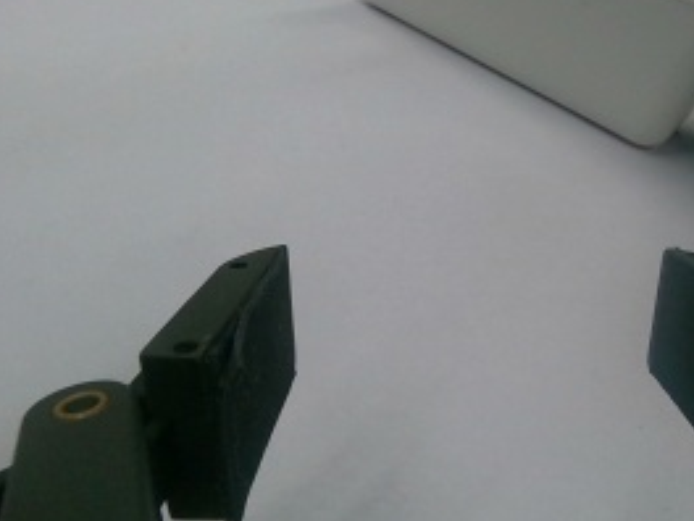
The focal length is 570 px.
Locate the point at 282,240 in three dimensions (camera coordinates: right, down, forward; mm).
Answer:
(-25, -8, 232)

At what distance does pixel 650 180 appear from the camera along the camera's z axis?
33.1 centimetres

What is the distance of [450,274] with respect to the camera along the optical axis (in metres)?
0.234

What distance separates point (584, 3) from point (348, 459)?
31.7 cm

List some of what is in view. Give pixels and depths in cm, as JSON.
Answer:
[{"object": "long white bin", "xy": [569, 30], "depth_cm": 35.6}]

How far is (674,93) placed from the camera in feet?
1.089

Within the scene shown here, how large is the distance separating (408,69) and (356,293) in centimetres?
21.6

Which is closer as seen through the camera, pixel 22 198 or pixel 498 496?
pixel 498 496

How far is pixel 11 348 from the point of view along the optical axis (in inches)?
6.91

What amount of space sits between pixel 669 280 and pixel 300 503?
109 mm

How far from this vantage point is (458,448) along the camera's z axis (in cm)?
17.4

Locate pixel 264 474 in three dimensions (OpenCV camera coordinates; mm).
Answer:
(-22, 59, 158)

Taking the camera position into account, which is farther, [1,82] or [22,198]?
[1,82]

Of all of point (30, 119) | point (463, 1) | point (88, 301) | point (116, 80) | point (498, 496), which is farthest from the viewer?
point (463, 1)

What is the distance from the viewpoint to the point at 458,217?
0.267 meters

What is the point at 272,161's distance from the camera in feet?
0.889

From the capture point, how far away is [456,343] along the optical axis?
207 millimetres
